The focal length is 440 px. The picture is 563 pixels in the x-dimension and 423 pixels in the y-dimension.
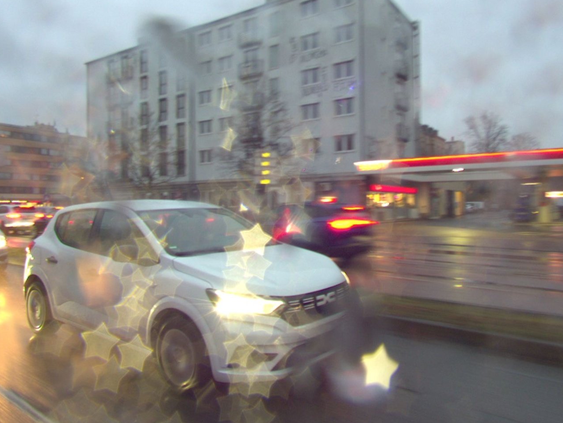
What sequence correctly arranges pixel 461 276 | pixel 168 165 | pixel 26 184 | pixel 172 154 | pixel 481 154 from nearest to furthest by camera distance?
pixel 461 276 → pixel 26 184 → pixel 481 154 → pixel 172 154 → pixel 168 165

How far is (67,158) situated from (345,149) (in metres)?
22.8

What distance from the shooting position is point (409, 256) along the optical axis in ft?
46.9

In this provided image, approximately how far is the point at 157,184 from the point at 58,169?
31.9m

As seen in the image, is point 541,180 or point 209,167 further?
point 209,167

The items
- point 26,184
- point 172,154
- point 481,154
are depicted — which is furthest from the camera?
point 172,154

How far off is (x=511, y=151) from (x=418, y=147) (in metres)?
16.8

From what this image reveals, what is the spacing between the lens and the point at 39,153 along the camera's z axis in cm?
1447

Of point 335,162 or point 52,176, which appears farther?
point 335,162

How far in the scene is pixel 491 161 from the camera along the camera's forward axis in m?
26.6

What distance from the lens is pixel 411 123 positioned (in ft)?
138

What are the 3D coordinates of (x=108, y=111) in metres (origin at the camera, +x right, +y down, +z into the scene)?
(-20.11, -11.32, 50.83)

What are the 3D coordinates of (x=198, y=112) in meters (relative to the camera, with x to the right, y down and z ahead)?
(-8.08, -9.37, 42.62)

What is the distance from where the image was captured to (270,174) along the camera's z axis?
2882 centimetres

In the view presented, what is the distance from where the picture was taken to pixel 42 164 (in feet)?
47.6

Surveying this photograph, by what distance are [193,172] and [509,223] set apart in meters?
27.8

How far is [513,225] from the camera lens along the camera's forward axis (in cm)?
3122

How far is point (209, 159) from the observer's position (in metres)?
44.6

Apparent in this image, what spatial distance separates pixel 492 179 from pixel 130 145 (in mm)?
32438

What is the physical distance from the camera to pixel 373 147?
3428 centimetres

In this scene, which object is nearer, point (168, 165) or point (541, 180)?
point (541, 180)

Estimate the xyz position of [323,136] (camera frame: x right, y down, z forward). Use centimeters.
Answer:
(337, -579, 3481)

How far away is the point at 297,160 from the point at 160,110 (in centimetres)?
1799
